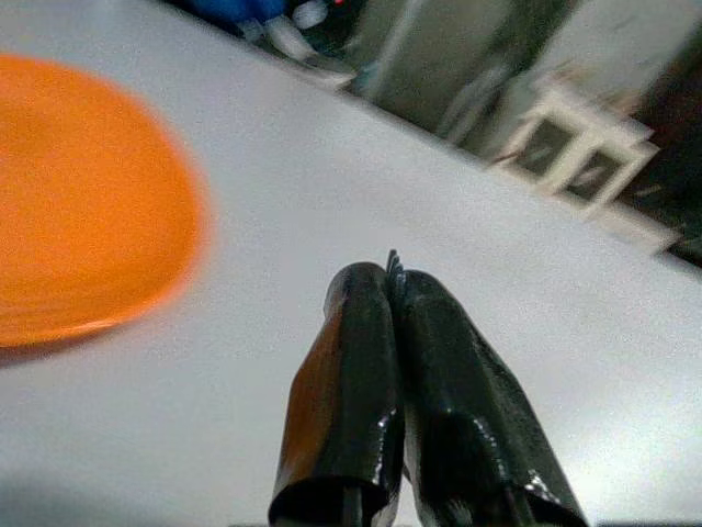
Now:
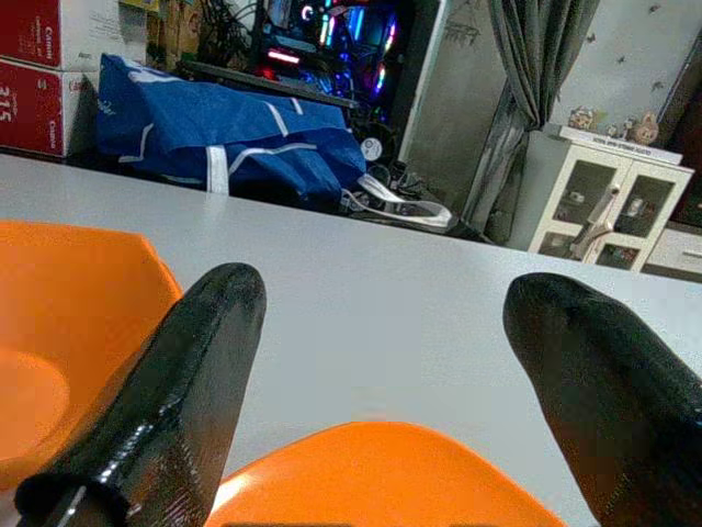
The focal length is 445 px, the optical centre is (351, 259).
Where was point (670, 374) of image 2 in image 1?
on the gripper
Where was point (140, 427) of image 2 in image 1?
on the gripper
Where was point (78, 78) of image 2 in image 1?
out of view
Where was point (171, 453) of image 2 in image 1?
on the gripper
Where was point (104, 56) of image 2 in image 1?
out of view
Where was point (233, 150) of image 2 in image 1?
out of view
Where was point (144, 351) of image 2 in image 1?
on the gripper
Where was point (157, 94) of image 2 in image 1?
out of view
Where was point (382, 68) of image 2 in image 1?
out of view
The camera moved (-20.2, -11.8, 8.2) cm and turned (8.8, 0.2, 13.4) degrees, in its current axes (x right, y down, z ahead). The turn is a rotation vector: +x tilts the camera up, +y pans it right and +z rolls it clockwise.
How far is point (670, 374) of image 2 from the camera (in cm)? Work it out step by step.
Match in image 1: it moves with the camera, so can't triangulate
Depth ~ 6.2 cm
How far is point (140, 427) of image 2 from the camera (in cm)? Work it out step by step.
Match in image 1: it moves with the camera, so can't triangulate
Depth ~ 5.4 cm
